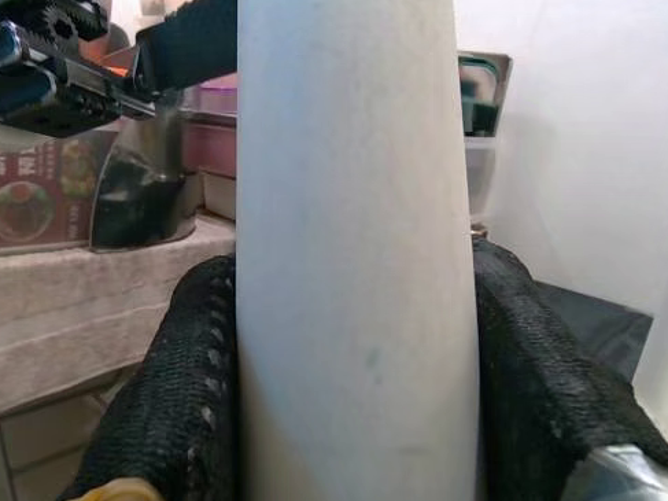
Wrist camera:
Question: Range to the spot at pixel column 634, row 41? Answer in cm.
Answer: Around 86.6 cm.

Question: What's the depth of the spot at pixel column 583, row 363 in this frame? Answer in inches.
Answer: That's 2.4 in.

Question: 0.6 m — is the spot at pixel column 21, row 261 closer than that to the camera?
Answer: no

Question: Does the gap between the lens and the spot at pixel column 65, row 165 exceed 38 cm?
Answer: yes

